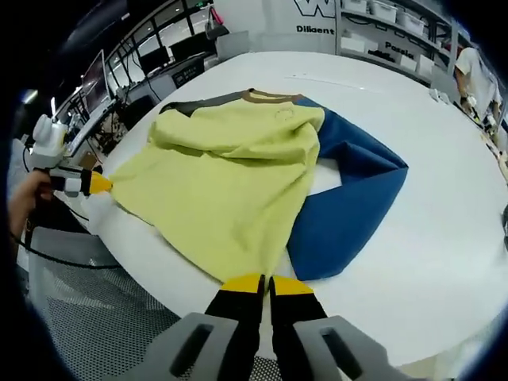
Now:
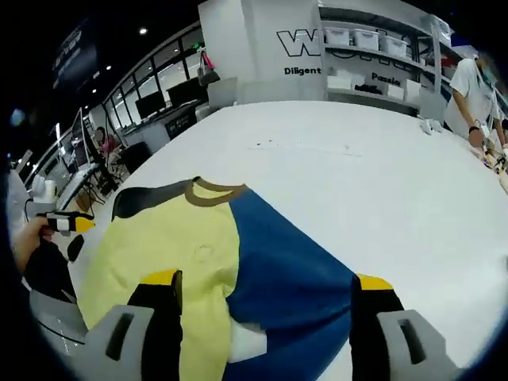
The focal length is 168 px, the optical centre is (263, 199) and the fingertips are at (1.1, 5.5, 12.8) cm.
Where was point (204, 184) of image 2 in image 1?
[260, 93]
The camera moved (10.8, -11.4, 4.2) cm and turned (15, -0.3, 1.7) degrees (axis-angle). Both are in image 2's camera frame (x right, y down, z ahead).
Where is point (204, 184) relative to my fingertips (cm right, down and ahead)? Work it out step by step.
In image 1: (260, 93)
Lens distortion: significant, but it mostly cancels in the depth
Without the rotation = (260, 93) rotated by (-15, 0.3, -1.7) degrees = (259, 147)
Parallax in x = 259 - 204 = 55 px
Pixels from centre = 259 - 263 = -4 px
Depth = (focal length * move right - pixels from centre * move ahead) / parallax = (168 * 10.8 - (-4) * 4.2) / 55 = (1814.4 - (-16.8)) / 55 = 1831.2 / 55 = 33.3 cm
Right of the camera ~ -12.4 cm
Down from the camera ~ -3.0 cm
From the fingertips = (right, down, depth) - fingertips = (-12.4, -3.0, 33.3) - (1.1, 5.5, 12.8) = (-13.5, -8.5, 20.5) cm
Would the fingertips close on that exact spot? no
